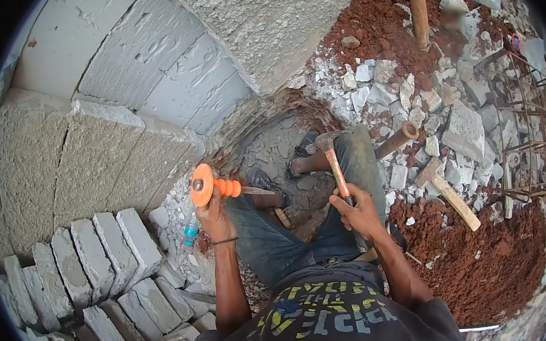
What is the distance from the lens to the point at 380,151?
0.470 metres

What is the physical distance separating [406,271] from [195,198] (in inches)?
17.33

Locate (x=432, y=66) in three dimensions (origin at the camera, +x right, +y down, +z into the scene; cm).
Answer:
(47.3, -33.1, 39.0)

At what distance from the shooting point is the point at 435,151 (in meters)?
0.427

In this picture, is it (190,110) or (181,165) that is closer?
(190,110)

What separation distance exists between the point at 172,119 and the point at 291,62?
1.388 ft

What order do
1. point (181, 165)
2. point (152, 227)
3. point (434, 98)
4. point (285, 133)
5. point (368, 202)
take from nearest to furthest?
point (368, 202) → point (434, 98) → point (181, 165) → point (152, 227) → point (285, 133)

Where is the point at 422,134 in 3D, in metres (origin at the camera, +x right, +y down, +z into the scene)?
(0.420, -0.111, 0.441)

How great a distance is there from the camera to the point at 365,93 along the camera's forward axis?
1.726 ft

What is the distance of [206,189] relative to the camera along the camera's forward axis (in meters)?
0.328

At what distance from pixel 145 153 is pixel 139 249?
29.1cm

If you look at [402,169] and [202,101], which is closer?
[402,169]

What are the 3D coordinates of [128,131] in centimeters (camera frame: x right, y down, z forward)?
(-33.4, -9.4, 36.1)

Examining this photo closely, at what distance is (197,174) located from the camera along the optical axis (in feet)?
1.156

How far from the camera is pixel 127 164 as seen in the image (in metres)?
0.430

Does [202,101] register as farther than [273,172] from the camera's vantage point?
No

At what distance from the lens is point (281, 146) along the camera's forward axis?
3.263ft

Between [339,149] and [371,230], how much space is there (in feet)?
0.893

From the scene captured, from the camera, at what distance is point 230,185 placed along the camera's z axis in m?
0.385

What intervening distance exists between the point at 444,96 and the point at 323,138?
41.7 centimetres

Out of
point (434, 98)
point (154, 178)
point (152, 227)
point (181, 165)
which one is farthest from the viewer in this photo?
point (152, 227)

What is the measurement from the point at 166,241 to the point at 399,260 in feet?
2.583

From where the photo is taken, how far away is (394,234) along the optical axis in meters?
0.482
